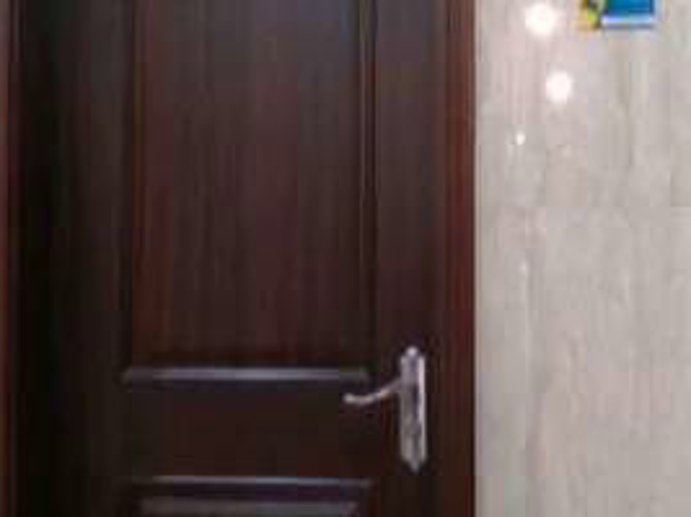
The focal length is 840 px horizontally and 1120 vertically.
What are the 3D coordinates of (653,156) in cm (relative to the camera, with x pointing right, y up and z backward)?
(48.1, 12.2, -124.3)

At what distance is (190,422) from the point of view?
1513 mm

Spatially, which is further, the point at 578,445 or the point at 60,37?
the point at 60,37

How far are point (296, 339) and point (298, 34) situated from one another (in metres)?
0.401

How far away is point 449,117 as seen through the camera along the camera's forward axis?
4.313ft

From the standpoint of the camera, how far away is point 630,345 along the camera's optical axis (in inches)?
48.56

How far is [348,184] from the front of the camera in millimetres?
1471

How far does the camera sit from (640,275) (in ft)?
4.056

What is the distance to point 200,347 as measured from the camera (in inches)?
59.77

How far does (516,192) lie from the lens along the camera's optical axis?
129.5 centimetres

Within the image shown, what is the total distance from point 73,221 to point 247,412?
40.6cm

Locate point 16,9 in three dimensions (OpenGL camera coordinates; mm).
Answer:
(-533, 312, -1530)

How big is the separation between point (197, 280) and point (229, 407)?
175 mm

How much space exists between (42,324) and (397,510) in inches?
26.00

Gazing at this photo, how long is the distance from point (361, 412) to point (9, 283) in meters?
0.593

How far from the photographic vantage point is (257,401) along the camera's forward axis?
1485 mm

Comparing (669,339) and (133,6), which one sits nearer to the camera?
(669,339)

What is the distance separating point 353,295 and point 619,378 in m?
0.469

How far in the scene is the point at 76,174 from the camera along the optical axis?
1.598 meters

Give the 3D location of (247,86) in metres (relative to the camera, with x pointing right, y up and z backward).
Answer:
(-0.163, 0.227, -1.530)

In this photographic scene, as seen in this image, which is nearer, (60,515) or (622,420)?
(622,420)
